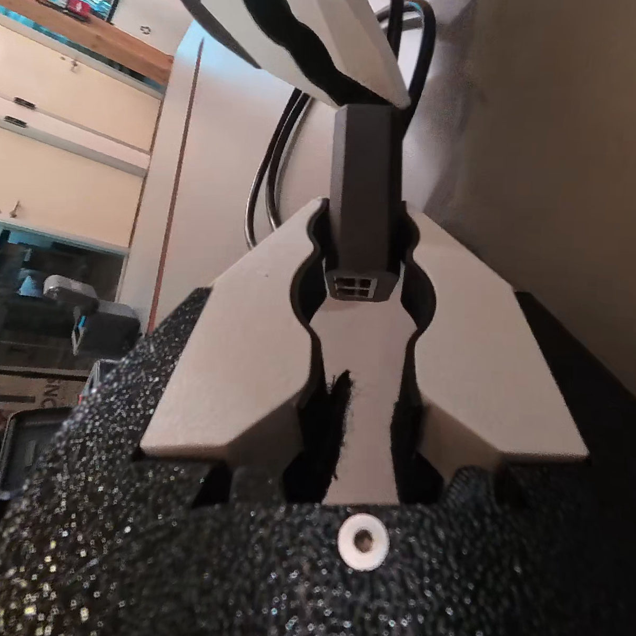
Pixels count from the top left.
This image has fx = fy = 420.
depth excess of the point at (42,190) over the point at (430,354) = 149.5 inches
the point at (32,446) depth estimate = 13.8 inches
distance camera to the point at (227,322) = 3.5 inches
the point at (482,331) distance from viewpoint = 3.3 inches
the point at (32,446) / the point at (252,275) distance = 13.0 inches
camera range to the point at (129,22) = 152.3 inches
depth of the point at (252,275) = 3.9 inches
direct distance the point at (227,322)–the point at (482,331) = 2.0 inches
